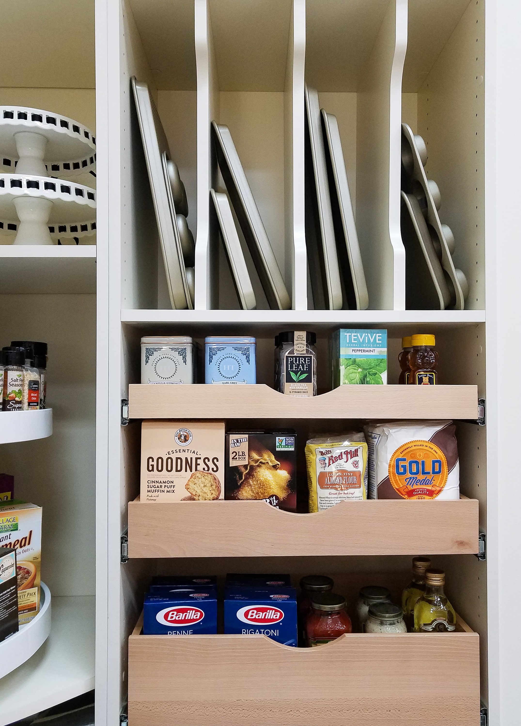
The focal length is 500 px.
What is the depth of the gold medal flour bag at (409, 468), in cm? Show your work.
Opposite edges: (368, 459), (458, 459)
Actual span: about 16.6 cm
Apparent span = 458 - 368 = 90 px
Depth = focal length * actual span / apparent span = 500 * 16.6 / 90 = 92.2 cm
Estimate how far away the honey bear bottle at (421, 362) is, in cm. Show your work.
Opposite edges: (423, 334), (423, 384)
Actual span: about 10.0 cm
Apparent span = 384 - 334 = 50 px
Depth = focal length * actual span / apparent span = 500 * 10.0 / 50 = 100.0 cm
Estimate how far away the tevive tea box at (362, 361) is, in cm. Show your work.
Opposite edges: (359, 328), (359, 384)
Actual span: about 10.5 cm
Apparent span = 384 - 328 = 56 px
Depth = focal length * actual span / apparent span = 500 * 10.5 / 56 = 93.8 cm
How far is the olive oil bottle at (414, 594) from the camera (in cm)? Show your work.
Opposite edges: (428, 558), (406, 630)
Actual span: about 15.5 cm
Apparent span = sqrt((428 - 406)^2 + (630 - 558)^2) = 75 px
Depth = focal length * actual span / apparent span = 500 * 15.5 / 75 = 103.3 cm
